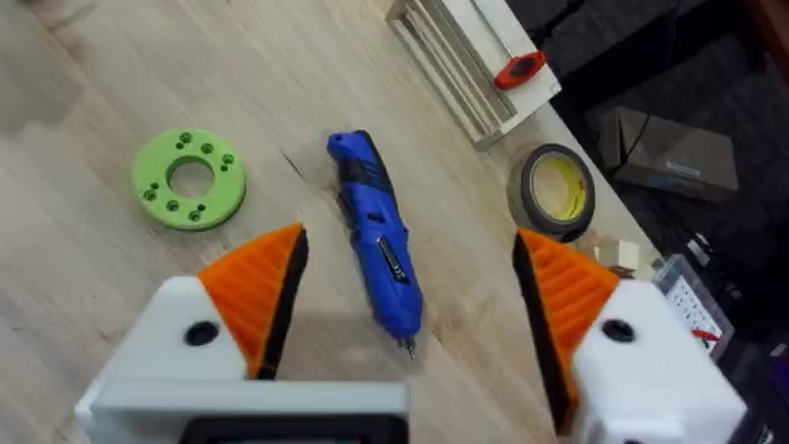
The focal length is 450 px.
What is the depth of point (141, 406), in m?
0.093
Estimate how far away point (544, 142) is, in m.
0.561
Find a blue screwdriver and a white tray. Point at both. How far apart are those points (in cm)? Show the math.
Blue screwdriver: at (376, 248), depth ≈ 41.4 cm
White tray: at (469, 62), depth ≈ 48.6 cm
Difference in the image plane ≈ 21.8 cm
Depth difference = 48.6 − 41.4 = 7.2 cm
Total distance = √(difference in the image plane² + depth difference²) = √(21.8² + 7.2²) = 23.0 cm
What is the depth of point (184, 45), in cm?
42.2
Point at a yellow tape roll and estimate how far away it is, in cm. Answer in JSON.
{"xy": [555, 189], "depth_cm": 54.7}
